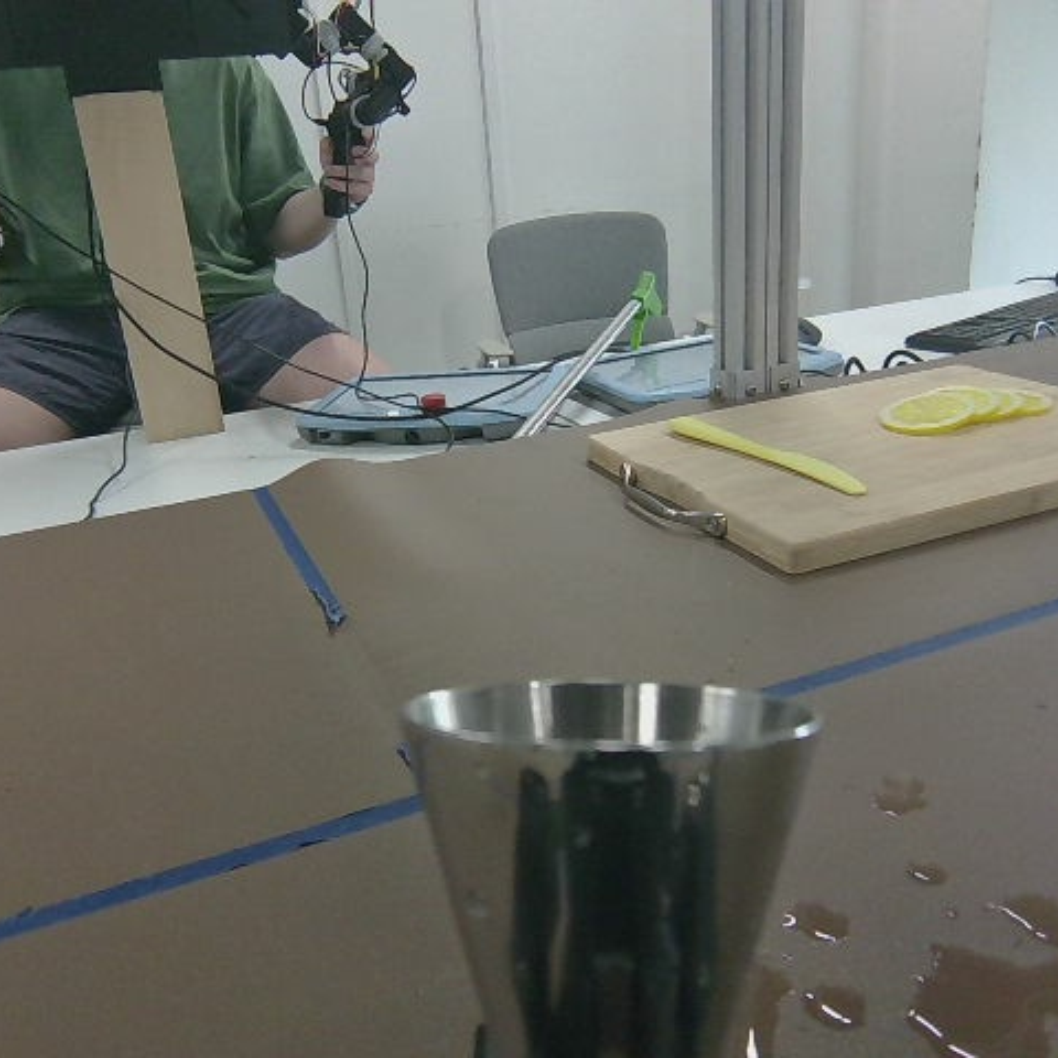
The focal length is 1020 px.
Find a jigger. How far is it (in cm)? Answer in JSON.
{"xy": [607, 871], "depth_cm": 16.4}
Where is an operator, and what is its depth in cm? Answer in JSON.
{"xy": [20, 188], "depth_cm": 142.3}
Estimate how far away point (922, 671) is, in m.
0.415
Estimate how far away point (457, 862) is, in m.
0.176
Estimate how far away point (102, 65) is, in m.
1.109
